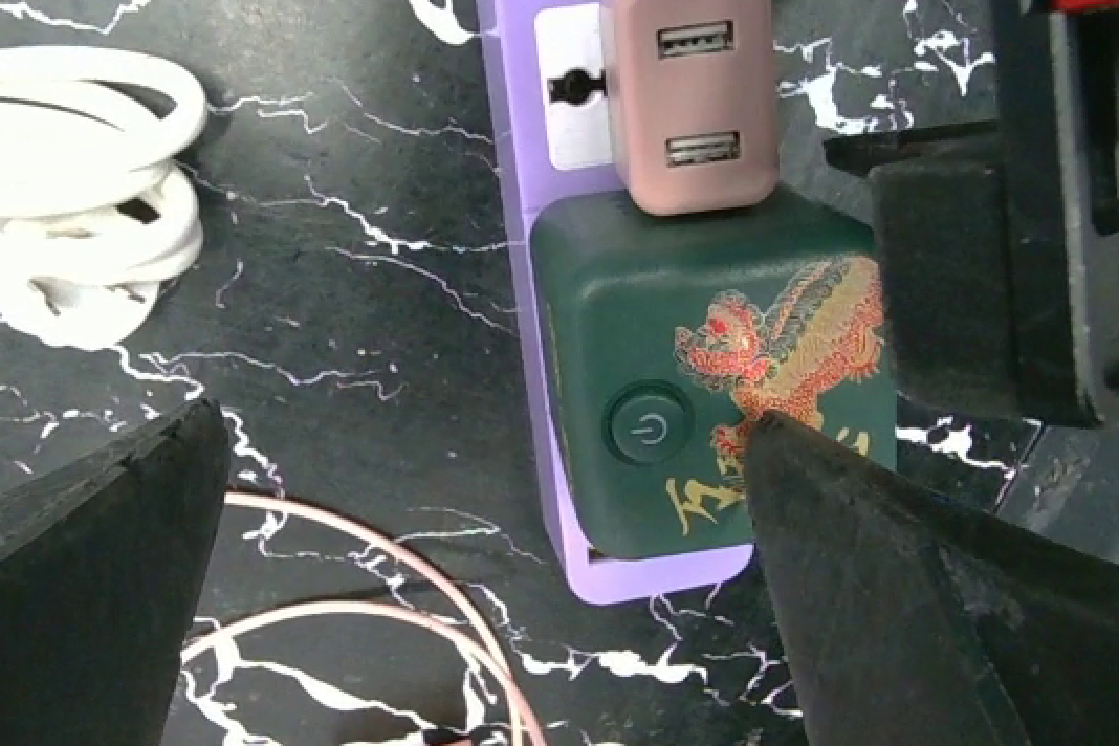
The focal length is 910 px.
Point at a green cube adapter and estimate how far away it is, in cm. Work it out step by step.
Location: (707, 311)
Edges: (697, 214), (742, 542)
Span in pixels = sqrt((742 - 697)^2 + (542 - 214)^2) = 331 px
Physical span: about 5.7 cm
Distance = focal length * physical span / span in pixels = 910 * 5.7 / 331 = 15.7 cm
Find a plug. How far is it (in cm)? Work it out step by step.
Location: (688, 17)
Edges: (609, 96), (776, 84)
Span in pixels = sqrt((776 - 609)^2 + (96 - 84)^2) = 167 px
Physical span: about 2.8 cm
Distance = focal length * physical span / span in pixels = 910 * 2.8 / 167 = 15.3 cm
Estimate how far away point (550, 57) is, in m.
0.190
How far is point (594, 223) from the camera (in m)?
0.163
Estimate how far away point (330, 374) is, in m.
0.235
